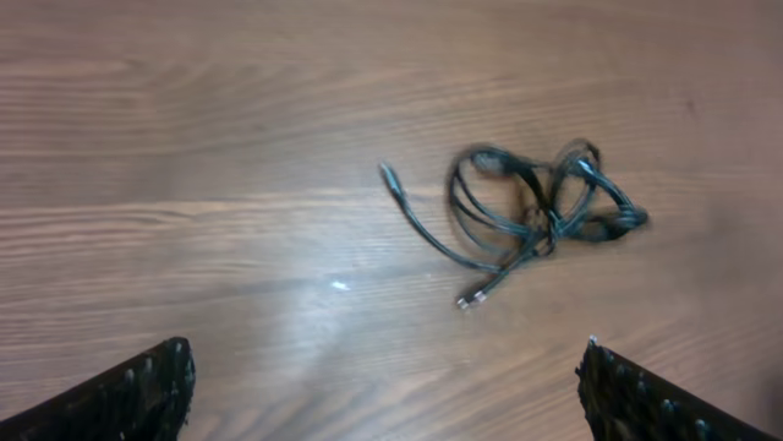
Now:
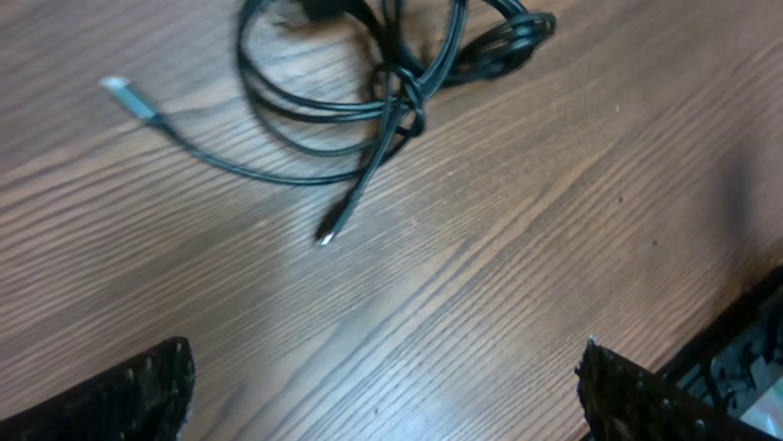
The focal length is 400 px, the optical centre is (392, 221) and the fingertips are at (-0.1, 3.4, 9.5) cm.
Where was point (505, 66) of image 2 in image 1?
[608, 234]
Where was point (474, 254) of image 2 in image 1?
[557, 359]
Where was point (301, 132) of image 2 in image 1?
[470, 229]
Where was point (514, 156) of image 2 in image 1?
[599, 299]
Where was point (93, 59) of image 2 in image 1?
[377, 150]
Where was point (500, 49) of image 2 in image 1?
[611, 219]
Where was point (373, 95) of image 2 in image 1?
[522, 222]
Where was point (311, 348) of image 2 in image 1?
[427, 378]
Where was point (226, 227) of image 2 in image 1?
[406, 268]
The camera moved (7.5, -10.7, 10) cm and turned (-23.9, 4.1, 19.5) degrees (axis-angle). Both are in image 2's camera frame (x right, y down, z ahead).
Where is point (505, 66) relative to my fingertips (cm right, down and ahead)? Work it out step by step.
Match in image 1: (608, 234)
Lens distortion: small
Without the rotation = (608, 234) rotated by (23.9, -4.1, -19.5) degrees = (557, -12)
Disparity in y = -12 - 66 = -78 px
Pixels from centre = -12 - 221 = -233 px
Depth = (focal length × move down - pixels from centre × move ahead) / disparity = (400 × (-10.7) - (-233) × 10) / (-78) = (-4280 - (-2330)) / (-78) = -1950 / (-78) = 25.0 cm
Right of the camera = (x - centre x) × depth / focal length = (505 - 392) × 25.0 / 400 = 7.1 cm
Down from the camera = (y - centre y) × depth / focal length = (66 - 221) × 25.0 / 400 = -9.7 cm
Offset = (right, down, depth) - fingertips = (7.1, -9.7, 25.0) - (-0.1, 3.4, 9.5) = (7.2, -13.1, 15.5) cm
Between the fingers? no
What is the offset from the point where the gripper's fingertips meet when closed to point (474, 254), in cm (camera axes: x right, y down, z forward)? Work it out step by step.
Match in image 1: (557, 359)
Lens distortion: small
Without the rotation = (557, 359) rotated by (23.9, -4.1, -19.5) degrees = (528, 134)
Disparity in y = 134 - 254 = -120 px
Pixels from centre = 134 - 221 = -87 px
Depth = (focal length × move down - pixels from centre × move ahead) / disparity = (400 × (-10.7) - (-87) × 10) / (-120) = (-4280 - (-870)) / (-120) = -3410 / (-120) = 28.4 cm
Right of the camera = (x - centre x) × depth / focal length = (474 - 392) × 28.4 / 400 = 5.8 cm
Down from the camera = (y - centre y) × depth / focal length = (254 - 221) × 28.4 / 400 = 2.3 cm
Offset = (right, down, depth) - fingertips = (5.8, 2.3, 28.4) - (-0.1, 3.4, 9.5) = (5.9, -1.1, 18.9) cm
Between the fingers? no
